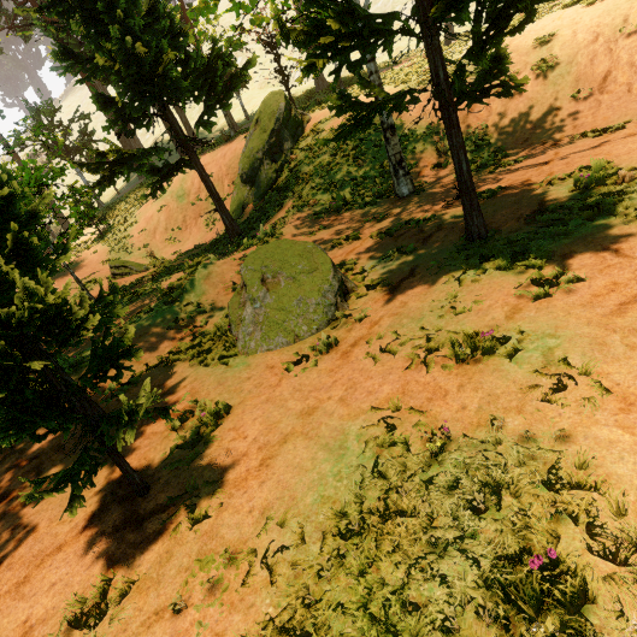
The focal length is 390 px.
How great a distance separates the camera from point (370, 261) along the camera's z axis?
30.3ft

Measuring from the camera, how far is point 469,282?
21.3ft

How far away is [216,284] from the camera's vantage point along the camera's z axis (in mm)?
10835

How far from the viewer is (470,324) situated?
541cm

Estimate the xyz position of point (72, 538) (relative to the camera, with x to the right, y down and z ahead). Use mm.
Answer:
(-3017, 2711, 4613)

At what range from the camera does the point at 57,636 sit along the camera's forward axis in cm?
341

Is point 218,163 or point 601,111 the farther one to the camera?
point 218,163

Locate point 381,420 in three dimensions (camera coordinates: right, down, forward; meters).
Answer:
(0.72, 1.19, 4.40)

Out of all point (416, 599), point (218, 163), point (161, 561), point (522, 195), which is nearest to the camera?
point (416, 599)

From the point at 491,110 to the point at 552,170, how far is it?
6.48m

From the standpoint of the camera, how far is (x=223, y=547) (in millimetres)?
3663

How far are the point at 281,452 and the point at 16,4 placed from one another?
47103 millimetres

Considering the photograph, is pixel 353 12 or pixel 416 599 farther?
pixel 353 12

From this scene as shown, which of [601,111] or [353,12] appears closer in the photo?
[353,12]

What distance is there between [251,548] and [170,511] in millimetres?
1407

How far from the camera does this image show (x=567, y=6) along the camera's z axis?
635 inches

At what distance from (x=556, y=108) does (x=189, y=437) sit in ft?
50.9

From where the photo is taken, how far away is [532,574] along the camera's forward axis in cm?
249

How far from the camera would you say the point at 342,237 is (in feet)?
37.6

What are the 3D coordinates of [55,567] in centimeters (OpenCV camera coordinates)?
(-301, 286, 429)

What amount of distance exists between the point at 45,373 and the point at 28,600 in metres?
2.45

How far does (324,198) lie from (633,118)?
31.9 ft

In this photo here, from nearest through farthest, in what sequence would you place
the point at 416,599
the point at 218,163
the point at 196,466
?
the point at 416,599 → the point at 196,466 → the point at 218,163
